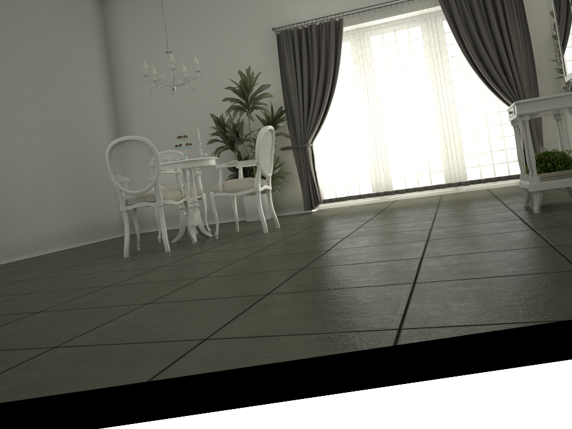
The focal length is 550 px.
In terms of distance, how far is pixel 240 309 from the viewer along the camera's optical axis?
218 centimetres

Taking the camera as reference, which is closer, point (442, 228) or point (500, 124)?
point (442, 228)

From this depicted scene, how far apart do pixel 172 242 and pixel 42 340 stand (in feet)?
12.4

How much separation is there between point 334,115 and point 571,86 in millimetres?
3780

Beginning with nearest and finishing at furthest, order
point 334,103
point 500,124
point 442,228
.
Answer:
1. point 442,228
2. point 500,124
3. point 334,103

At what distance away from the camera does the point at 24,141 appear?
677cm

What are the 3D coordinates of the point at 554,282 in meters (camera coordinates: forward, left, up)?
(1.91, -0.90, -0.23)

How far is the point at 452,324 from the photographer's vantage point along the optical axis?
1.60 metres

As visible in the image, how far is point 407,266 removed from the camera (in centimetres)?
259

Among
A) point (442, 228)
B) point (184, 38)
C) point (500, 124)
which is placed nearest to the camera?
point (442, 228)

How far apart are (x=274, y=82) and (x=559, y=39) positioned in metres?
4.31

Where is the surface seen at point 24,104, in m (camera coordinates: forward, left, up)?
(6.81, 3.31, 1.38)

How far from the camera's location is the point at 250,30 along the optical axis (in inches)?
312

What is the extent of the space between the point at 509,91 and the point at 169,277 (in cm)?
522

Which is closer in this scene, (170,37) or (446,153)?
(446,153)

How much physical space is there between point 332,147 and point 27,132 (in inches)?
158

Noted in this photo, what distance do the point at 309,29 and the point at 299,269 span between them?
5304 millimetres

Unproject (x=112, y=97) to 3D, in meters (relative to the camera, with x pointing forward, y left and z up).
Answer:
(8.65, 2.79, 1.86)

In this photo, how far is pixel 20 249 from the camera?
657cm

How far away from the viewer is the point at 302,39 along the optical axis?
7460 mm

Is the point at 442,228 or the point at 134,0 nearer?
the point at 442,228

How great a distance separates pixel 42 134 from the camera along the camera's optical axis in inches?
279

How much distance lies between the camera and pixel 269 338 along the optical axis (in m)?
1.72
